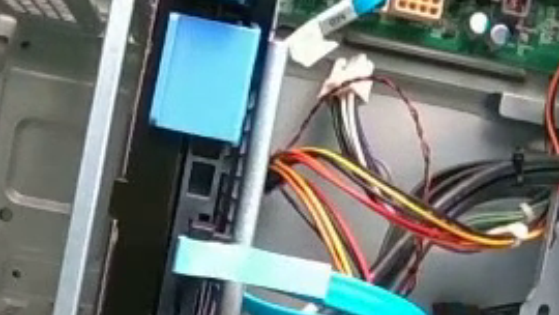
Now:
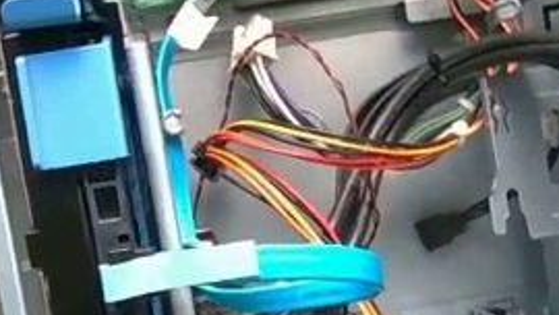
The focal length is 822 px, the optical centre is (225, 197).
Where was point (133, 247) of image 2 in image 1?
[213, 229]
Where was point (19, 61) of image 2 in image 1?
[173, 16]
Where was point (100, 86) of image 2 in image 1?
[237, 68]
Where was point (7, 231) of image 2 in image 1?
[99, 169]
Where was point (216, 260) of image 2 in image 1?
[286, 269]
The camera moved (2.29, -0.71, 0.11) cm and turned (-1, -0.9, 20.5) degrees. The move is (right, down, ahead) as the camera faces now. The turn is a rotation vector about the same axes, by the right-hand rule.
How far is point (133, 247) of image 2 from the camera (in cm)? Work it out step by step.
Match in image 1: (213, 229)
Lens distortion: small
With the camera's turn undone = (213, 229) rotated by (1, 0.9, -20.5) degrees = (235, 215)
Shift in x = 235 − 133 = 102 px
Pixels from centre = 235 − 225 = 10 px
Depth = (focal length × move right − pixels from centre × move ahead) / shift = (822 × 2.29 − 10 × 0.11) / 102 = (1882.38 − 1.1) / 102 = 1881.28 / 102 = 18.4 cm
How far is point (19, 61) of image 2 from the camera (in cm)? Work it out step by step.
Match in image 1: (173, 16)
Lens distortion: small
With the camera's turn undone = (173, 16) rotated by (1, 0.9, -20.5) degrees = (123, 29)
Shift in x = 123 − 19 = 104 px
Pixels from centre = 123 − 225 = -102 px
Depth = (focal length × move right − pixels from centre × move ahead) / shift = (822 × 2.29 − (-102) × 0.11) / 104 = (1882.38 − (-11.22)) / 104 = 1893.6 / 104 = 18.2 cm
